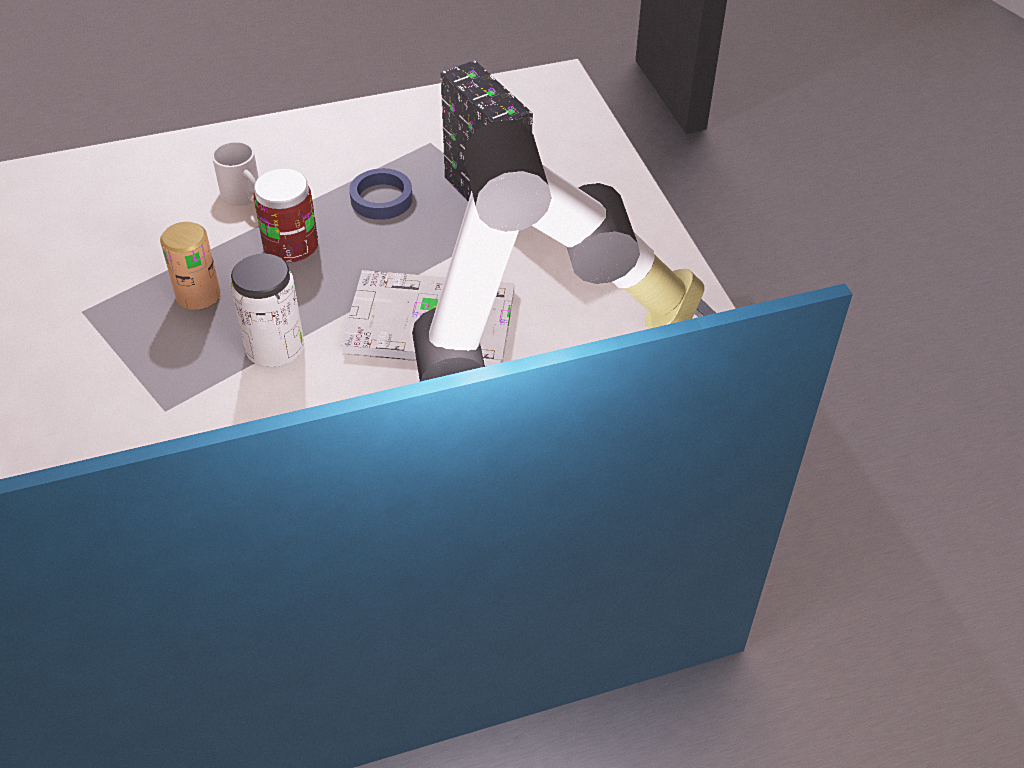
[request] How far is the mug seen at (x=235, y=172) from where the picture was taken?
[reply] From the viewpoint of this photo, the mug seen at (x=235, y=172) is 1.90 m away.
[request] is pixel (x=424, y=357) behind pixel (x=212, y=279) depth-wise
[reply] No.
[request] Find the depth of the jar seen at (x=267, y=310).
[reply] From where the picture was taken, the jar seen at (x=267, y=310) is about 1.62 m away.
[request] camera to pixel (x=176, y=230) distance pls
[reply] Seen from the camera, pixel (x=176, y=230) lies at a depth of 1.72 m.
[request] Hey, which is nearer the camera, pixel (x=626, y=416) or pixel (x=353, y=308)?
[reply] Of pixel (x=353, y=308) and pixel (x=626, y=416), the one nearer the lens is pixel (x=626, y=416).
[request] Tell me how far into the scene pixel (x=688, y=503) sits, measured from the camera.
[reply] The range from the camera to pixel (x=688, y=503) is 1.71 m.
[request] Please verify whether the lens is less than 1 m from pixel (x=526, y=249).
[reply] No.
